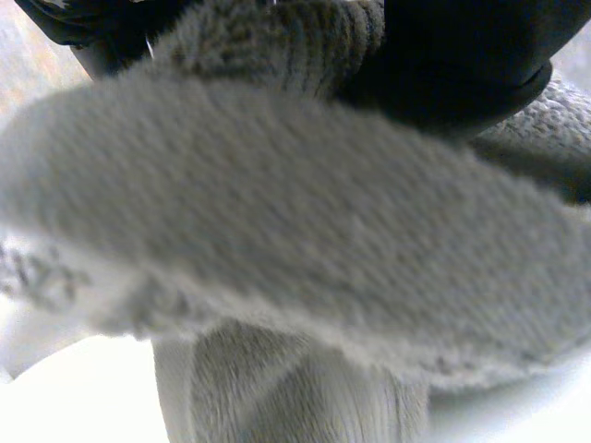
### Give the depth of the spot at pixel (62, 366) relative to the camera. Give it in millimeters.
Looks like 578 mm.

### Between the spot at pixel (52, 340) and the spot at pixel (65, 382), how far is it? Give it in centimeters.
Straight line: 13.5 cm.

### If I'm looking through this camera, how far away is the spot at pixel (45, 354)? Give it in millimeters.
Depth: 628 mm.

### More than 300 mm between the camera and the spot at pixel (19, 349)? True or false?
true

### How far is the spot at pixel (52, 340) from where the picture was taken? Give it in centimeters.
Approximately 62.7 cm.

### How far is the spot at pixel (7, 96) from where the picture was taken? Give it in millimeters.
Its depth is about 536 mm.

